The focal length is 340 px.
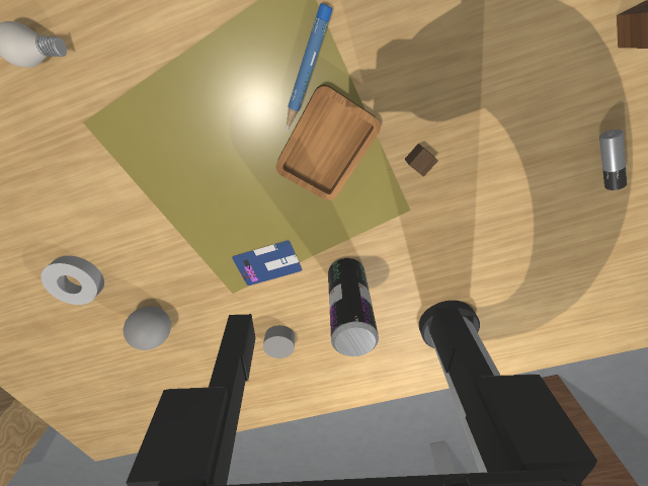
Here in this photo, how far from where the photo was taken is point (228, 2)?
0.322 meters

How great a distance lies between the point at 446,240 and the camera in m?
0.462

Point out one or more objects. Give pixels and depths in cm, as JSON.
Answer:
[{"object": "cube", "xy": [420, 160], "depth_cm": 38.0}, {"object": "cylinder", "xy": [278, 341], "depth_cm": 52.2}, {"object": "marker", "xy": [308, 61], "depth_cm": 33.6}, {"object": "battery", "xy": [614, 159], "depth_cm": 38.8}, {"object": "tray", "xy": [327, 143], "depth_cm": 38.8}, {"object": "card", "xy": [267, 262], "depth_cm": 47.3}]

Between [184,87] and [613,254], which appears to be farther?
[613,254]

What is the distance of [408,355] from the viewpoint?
57.8 centimetres

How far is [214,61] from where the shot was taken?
346mm

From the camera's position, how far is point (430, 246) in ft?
1.530

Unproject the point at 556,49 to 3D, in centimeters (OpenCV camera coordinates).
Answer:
(24.0, -20.0, 34.7)

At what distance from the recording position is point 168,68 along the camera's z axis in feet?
1.145

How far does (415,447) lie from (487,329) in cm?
181.9

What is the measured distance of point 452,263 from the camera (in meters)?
0.482

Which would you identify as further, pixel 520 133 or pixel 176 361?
pixel 176 361

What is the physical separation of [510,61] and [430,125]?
98mm

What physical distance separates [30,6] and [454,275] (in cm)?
57.1

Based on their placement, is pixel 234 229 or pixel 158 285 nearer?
pixel 234 229

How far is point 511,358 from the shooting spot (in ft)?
1.926

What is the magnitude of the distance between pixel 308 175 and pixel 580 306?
0.474 meters

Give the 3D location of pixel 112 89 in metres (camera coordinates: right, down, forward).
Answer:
(-0.225, -0.164, 0.359)
